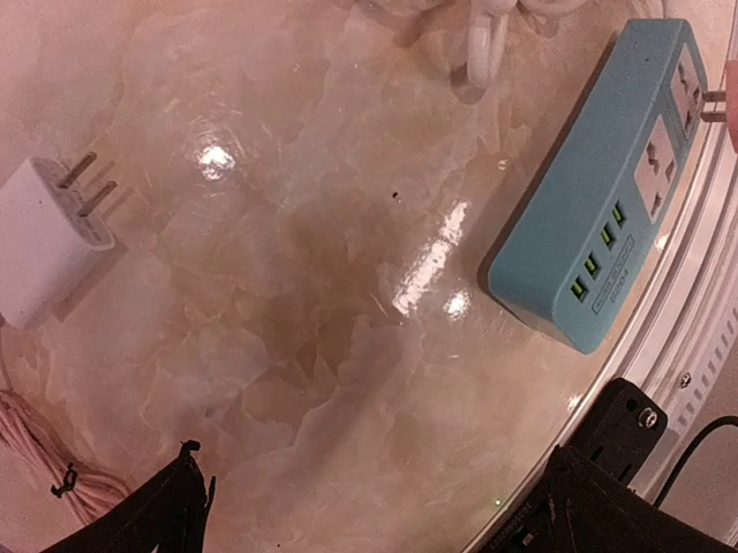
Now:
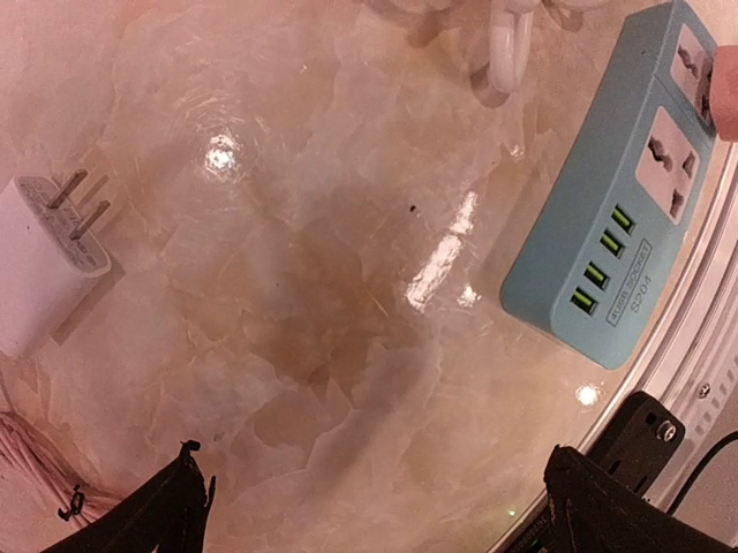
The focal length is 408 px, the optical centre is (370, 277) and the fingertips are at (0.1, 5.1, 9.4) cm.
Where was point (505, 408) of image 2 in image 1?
[487, 390]
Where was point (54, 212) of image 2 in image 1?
[64, 191]
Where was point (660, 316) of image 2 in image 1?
[636, 305]
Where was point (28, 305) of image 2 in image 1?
[35, 277]
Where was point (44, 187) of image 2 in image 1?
[54, 169]
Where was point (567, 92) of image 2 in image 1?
[541, 91]
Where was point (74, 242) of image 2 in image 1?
[82, 219]
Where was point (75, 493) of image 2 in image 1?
[68, 471]
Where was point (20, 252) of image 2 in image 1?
[31, 226]
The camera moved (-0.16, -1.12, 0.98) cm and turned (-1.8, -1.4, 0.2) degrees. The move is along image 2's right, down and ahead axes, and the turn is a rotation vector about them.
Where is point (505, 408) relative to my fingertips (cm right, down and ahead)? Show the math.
Match in image 1: (487, 390)
Lens distortion: too large to triangulate
Depth by eye ≈ 15.8 cm
Right of the camera ≈ 5.6 cm
Down from the camera ≈ 5.5 cm
From the fingertips = (right, down, depth) - fingertips = (5.6, 5.5, 15.8) - (0.1, 5.1, 9.4) = (5.5, 0.4, 6.4) cm
Between the fingers? no
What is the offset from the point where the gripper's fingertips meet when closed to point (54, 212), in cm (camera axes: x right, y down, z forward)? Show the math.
Match in image 1: (64, 191)
Lens distortion: too large to triangulate
Depth by eye ≈ 9.6 cm
Right of the camera ≈ -9.5 cm
Down from the camera ≈ -2.0 cm
From the fingertips = (right, down, depth) - fingertips = (-9.5, -2.0, 9.6) - (0.1, 5.1, 9.4) = (-9.6, -7.1, 0.2) cm
Between the fingers? no
